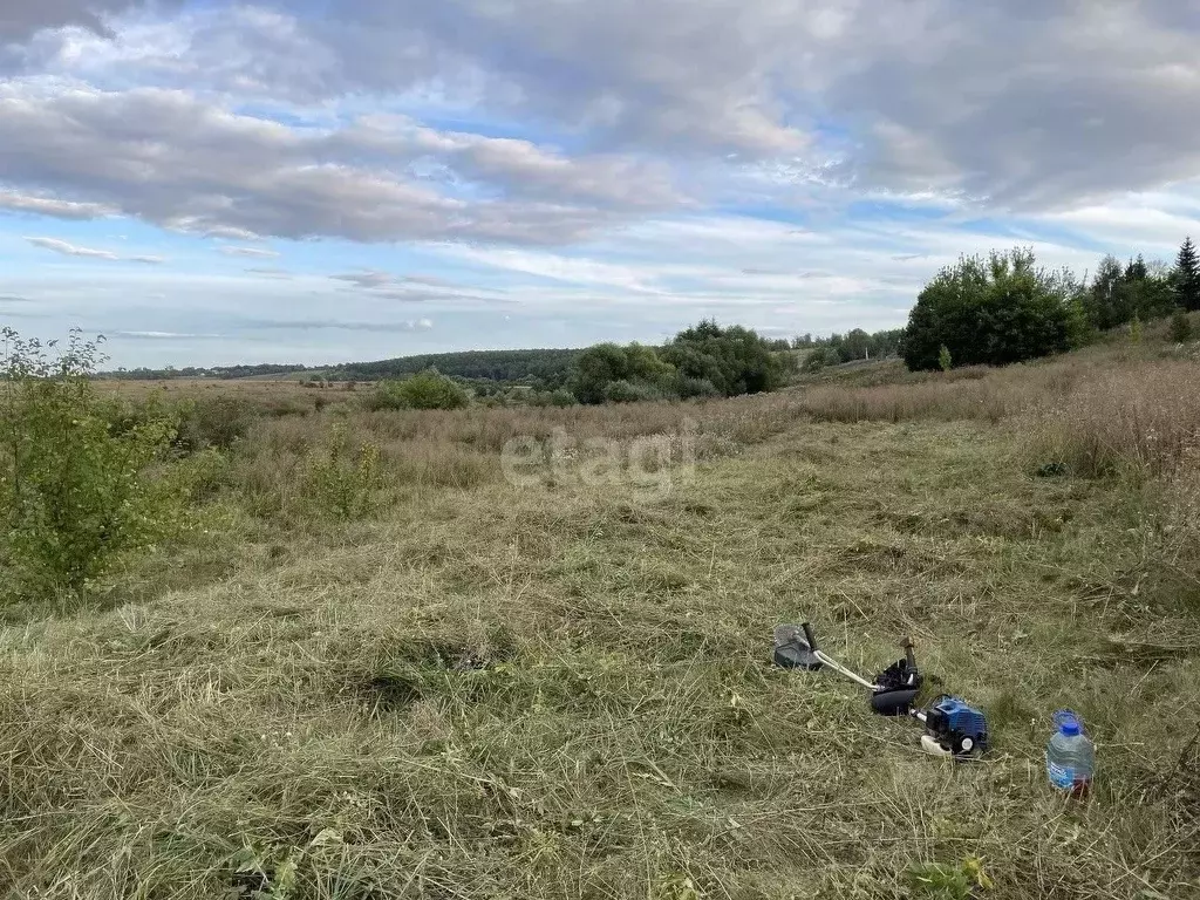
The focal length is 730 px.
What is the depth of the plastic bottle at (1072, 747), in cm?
254.3
